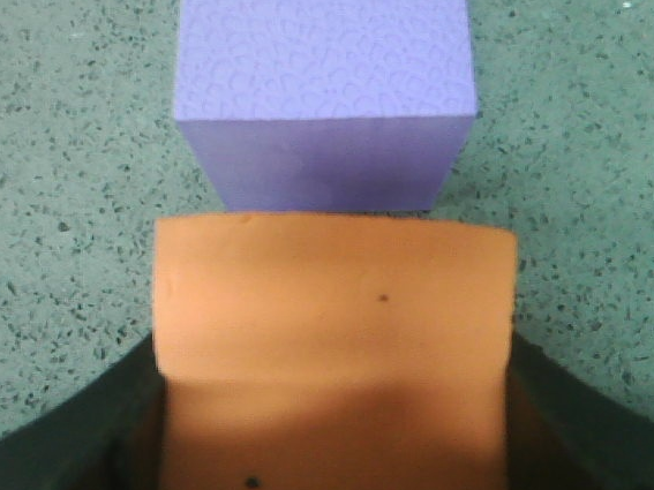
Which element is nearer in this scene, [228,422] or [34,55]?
[228,422]

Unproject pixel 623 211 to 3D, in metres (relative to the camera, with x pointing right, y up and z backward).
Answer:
(0.085, 0.010, -0.164)

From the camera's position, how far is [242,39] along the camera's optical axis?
4.51 inches

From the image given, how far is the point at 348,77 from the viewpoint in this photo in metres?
0.111

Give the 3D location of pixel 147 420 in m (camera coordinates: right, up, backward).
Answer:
(-0.025, -0.024, -0.081)

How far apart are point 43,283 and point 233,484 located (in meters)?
0.107

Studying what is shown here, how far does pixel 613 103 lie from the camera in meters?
0.173

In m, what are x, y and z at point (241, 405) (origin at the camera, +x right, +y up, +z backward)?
(-0.012, -0.023, -0.084)

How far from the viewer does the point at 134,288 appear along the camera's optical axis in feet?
0.533

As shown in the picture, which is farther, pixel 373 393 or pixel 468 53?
pixel 468 53

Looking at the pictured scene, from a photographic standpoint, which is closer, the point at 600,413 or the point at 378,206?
the point at 600,413

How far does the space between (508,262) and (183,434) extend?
5.6cm

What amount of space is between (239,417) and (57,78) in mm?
146

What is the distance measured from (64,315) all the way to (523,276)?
129mm

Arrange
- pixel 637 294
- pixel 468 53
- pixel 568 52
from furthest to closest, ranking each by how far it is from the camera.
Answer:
pixel 568 52 > pixel 637 294 > pixel 468 53

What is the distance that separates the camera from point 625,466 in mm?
67

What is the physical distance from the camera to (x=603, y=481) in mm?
66

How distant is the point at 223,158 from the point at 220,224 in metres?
0.049

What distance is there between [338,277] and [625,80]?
0.142 m

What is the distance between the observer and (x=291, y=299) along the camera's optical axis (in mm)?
82

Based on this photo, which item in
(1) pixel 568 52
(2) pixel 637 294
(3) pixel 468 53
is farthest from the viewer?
(1) pixel 568 52

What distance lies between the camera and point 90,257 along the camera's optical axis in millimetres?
165

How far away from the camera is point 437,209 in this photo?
16.6 cm
